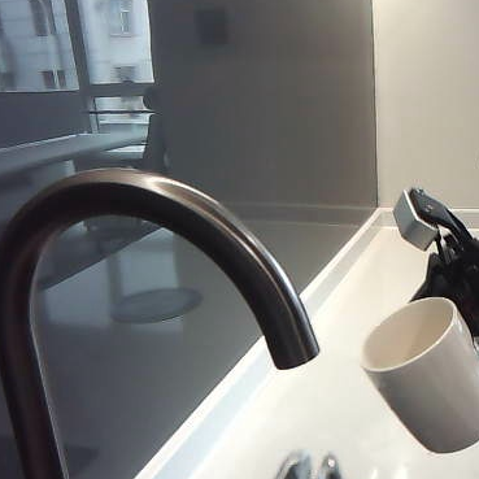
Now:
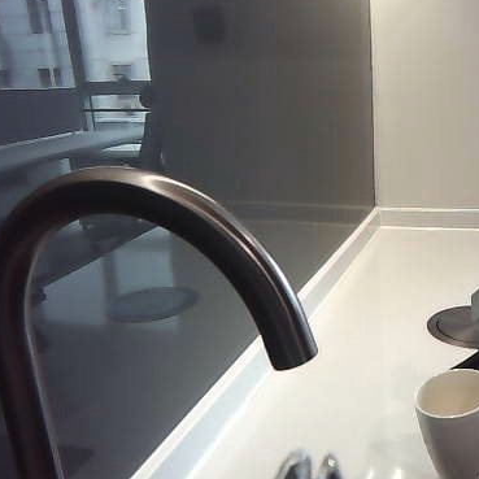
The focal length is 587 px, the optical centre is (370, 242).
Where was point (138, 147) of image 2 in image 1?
[141, 148]
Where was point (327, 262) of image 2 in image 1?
[330, 263]
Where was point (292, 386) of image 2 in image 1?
[295, 387]
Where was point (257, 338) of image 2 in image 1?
[260, 338]
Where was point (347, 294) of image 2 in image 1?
[350, 294]
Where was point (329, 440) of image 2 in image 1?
[332, 440]
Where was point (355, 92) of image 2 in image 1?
[357, 93]
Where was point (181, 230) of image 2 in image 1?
[183, 230]
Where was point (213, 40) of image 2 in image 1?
[216, 42]
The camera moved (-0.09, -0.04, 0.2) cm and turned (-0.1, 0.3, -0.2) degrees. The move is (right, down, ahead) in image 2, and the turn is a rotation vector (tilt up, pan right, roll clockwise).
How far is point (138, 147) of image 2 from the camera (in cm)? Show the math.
Same point in image 1: (141, 148)
Lens distortion: small
With the camera's turn undone = (141, 148) rotated by (0.1, -0.3, 0.2) degrees = (138, 146)
Parallax in y = 146 - 147 = -1 px, too small to triangulate
Estimated depth ≈ 62.3 cm
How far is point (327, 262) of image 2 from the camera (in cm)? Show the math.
Same point in image 1: (330, 263)
Lens distortion: small
With the camera's turn undone = (330, 263) rotated by (0.1, -0.3, 0.2) degrees = (327, 262)
Parallax in x = 327 - 327 = 0 px, too small to triangulate
Estimated depth ≈ 123.3 cm
